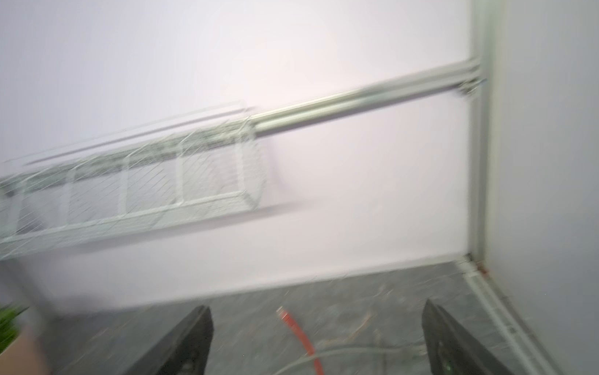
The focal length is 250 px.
[INFO] depth to the surface at (460, 284) (m): 0.503
[INFO] which nearer the surface at (585, 346) vs the surface at (307, 330): surface at (585, 346)
[INFO] the surface at (203, 262) range from camera (m): 0.682
[INFO] the surface at (378, 343) depth (from camera) (m): 0.449
